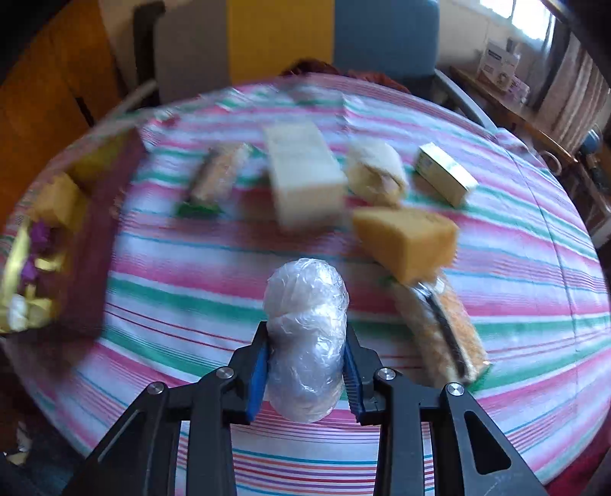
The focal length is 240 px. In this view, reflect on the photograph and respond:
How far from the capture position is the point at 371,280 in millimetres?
174

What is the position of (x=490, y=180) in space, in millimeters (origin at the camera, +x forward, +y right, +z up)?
(239, 265, 124)

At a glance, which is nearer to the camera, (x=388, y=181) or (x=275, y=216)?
(x=388, y=181)

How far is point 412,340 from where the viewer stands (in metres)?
0.152

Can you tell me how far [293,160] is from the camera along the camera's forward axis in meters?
0.164

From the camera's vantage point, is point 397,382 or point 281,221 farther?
point 281,221

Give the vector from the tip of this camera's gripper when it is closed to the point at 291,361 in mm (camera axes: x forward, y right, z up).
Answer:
(-40, -6, -1)

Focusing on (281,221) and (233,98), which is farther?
(233,98)

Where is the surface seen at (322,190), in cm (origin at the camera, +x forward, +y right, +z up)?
(15.6, 1.2, 5.3)

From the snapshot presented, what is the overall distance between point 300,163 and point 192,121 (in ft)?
0.828

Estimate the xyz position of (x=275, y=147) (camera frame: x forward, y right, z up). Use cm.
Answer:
(17.2, -2.3, 9.7)

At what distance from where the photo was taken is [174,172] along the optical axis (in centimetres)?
23.1

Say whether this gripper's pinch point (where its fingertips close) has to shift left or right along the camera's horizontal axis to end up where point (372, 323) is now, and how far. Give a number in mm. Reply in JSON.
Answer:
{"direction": "right", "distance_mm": 47}

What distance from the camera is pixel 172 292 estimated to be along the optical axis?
0.168 meters

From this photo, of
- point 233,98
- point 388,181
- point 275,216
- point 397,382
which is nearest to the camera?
point 397,382

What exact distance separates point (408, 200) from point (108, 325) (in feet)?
1.013

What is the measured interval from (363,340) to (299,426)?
2.87 inches

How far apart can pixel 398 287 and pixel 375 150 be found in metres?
0.128

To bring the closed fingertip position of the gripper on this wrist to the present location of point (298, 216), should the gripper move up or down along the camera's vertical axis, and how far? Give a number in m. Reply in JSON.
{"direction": "up", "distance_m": 0.075}

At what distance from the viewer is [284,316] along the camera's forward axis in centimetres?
9.7

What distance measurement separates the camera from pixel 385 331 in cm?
15.6

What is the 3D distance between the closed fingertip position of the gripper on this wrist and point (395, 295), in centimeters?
6.7

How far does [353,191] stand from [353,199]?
1.1 centimetres

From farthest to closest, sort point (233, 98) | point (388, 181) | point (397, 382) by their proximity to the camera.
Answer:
point (233, 98) > point (388, 181) > point (397, 382)

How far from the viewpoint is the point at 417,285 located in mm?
145

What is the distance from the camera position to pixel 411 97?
1.037ft

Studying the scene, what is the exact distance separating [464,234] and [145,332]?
304 millimetres
